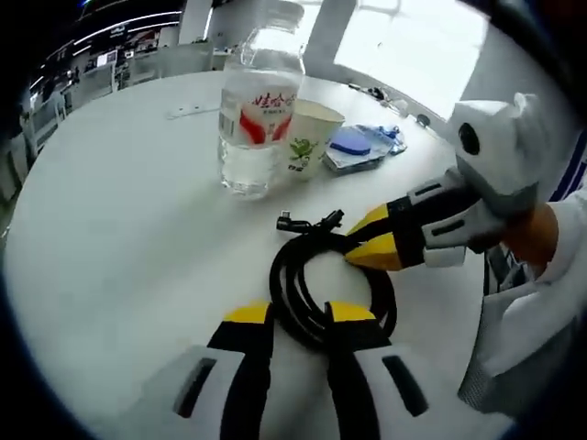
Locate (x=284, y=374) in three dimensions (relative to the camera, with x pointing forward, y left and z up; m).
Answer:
(0.094, 0.010, -0.101)

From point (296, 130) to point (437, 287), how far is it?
0.232 meters

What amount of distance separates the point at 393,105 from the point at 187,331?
1.734 metres

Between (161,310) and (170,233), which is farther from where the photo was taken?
(170,233)

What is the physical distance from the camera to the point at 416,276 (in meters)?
0.176

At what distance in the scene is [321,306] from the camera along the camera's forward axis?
5.23 inches

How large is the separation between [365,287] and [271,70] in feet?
0.596

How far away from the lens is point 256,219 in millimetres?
171

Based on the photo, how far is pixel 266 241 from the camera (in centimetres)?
15.9

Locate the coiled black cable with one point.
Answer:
(316,275)

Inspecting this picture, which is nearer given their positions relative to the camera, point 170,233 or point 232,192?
point 170,233

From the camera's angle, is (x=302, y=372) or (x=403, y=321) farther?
(x=403, y=321)

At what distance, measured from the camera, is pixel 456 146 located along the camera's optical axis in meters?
1.511

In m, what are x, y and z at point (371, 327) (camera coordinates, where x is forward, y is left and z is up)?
(0.077, -0.034, -0.052)

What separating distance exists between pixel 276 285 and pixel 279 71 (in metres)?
0.146

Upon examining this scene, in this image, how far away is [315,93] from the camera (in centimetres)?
61.5

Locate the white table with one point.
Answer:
[109, 220]

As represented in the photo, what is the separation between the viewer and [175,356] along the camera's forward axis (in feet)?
0.264

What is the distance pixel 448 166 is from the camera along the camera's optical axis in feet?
1.909
